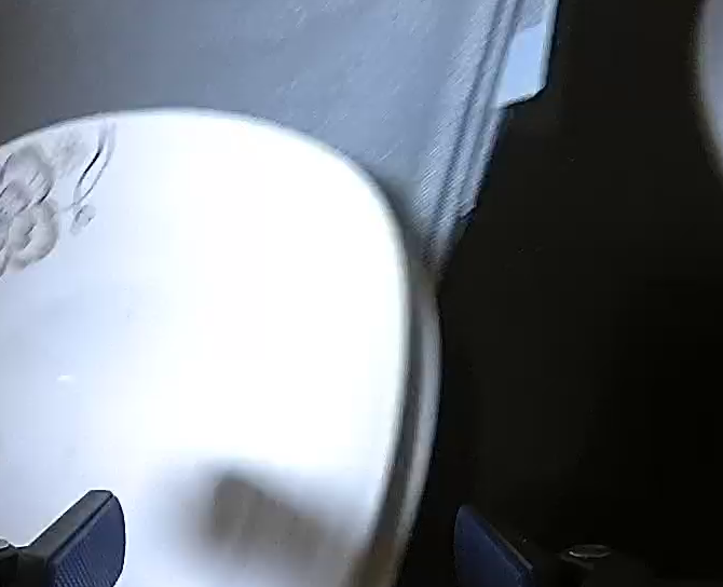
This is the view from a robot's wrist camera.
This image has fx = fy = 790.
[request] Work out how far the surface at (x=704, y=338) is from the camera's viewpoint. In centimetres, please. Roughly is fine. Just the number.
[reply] 18
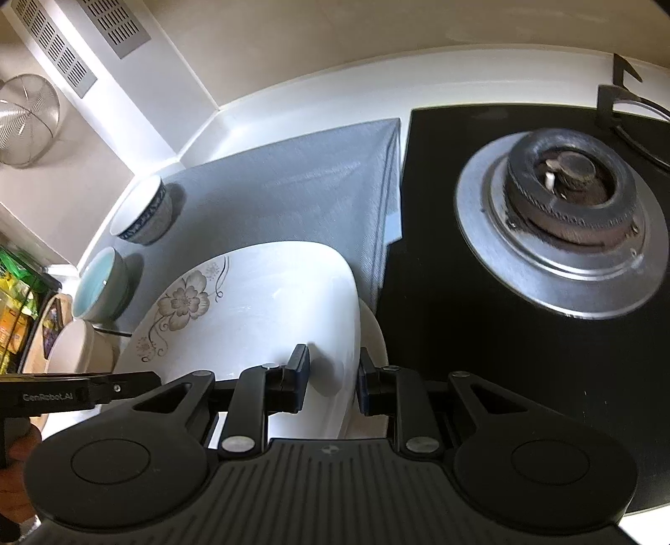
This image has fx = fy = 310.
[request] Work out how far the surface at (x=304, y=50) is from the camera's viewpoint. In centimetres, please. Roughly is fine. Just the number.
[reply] 39
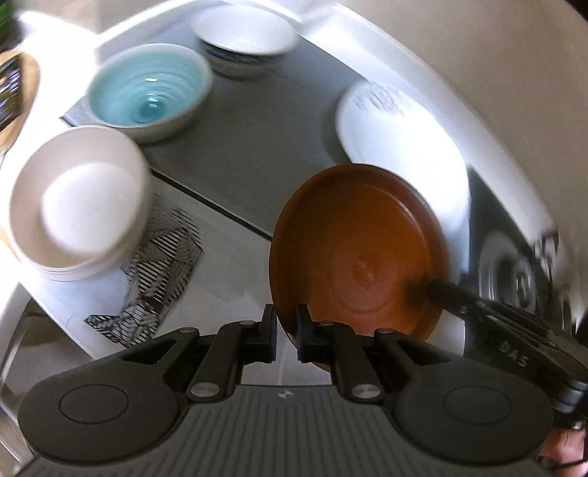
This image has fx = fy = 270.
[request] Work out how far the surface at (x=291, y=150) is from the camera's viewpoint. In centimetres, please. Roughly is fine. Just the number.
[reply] 29
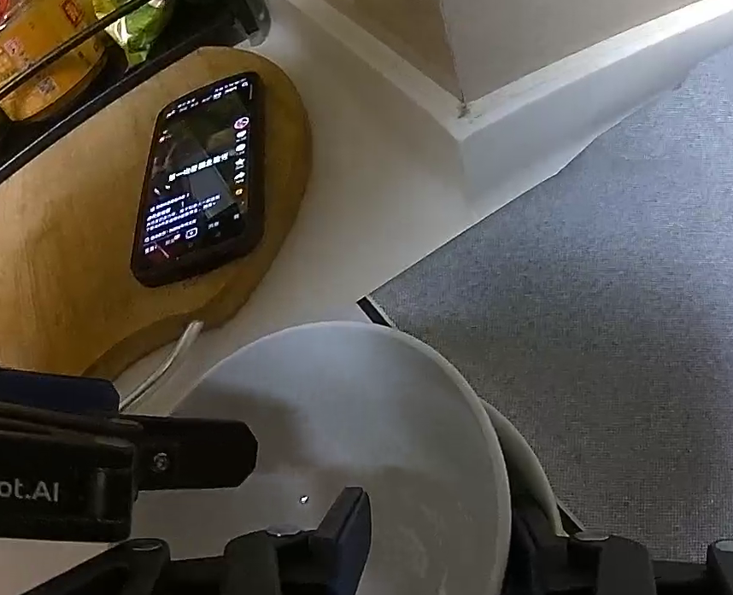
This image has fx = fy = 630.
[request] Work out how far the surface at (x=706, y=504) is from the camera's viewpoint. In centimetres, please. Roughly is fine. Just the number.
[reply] 20
